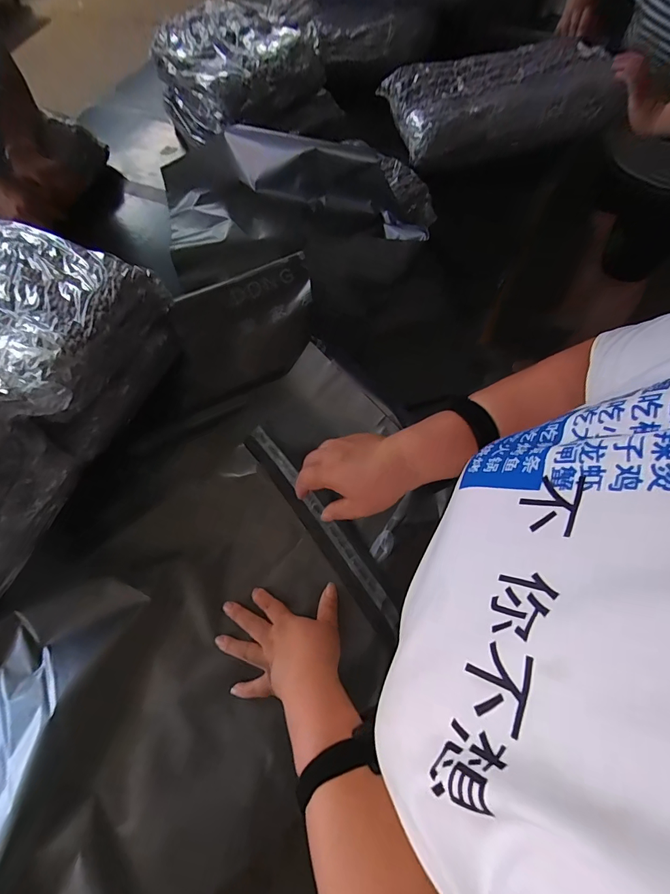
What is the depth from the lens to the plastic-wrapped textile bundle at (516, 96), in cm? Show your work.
Edge pixels: (395, 126), (617, 82)
Real size parallel to the image plane: about 42.3 cm
Size in pixels = sqrt((617 - 395)^2 + (126 - 82)^2) = 226 px
Focal length: about 400 px
Distance from the camera = focal length * real size / size in pixels = 400 * 42.3 / 226 = 74.9 cm
